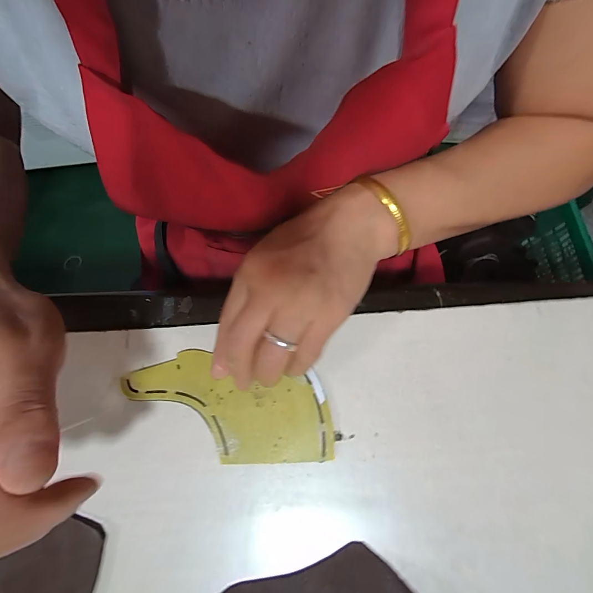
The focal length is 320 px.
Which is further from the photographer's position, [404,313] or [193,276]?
[193,276]

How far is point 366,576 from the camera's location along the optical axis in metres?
0.201

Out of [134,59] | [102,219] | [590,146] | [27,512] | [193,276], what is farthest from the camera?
[102,219]

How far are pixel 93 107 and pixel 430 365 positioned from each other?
0.263 meters

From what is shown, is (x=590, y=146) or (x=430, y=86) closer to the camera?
(x=430, y=86)

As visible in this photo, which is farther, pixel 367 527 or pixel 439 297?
pixel 439 297

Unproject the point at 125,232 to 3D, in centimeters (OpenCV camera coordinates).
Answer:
(-56.5, -21.2, 105.7)

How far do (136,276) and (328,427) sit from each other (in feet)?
3.346

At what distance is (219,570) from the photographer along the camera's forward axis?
20.2cm

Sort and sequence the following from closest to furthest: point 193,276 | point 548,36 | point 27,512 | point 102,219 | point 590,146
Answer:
point 27,512, point 548,36, point 590,146, point 193,276, point 102,219

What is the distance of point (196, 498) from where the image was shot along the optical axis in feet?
0.708

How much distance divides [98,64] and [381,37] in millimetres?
133

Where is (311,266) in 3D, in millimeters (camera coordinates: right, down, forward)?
(9, -17, 188)

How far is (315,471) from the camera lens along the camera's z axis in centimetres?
21.9

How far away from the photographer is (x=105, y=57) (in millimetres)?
146

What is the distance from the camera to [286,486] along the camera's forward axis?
216 millimetres

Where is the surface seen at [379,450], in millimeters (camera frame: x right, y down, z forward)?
(58, 107, 223)

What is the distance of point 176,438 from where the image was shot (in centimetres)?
22.5

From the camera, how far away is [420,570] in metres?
0.203

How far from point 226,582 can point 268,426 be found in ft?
0.310

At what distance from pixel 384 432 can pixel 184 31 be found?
261 mm

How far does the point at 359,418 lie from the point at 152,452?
14.7 centimetres

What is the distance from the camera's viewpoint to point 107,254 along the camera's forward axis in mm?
1001
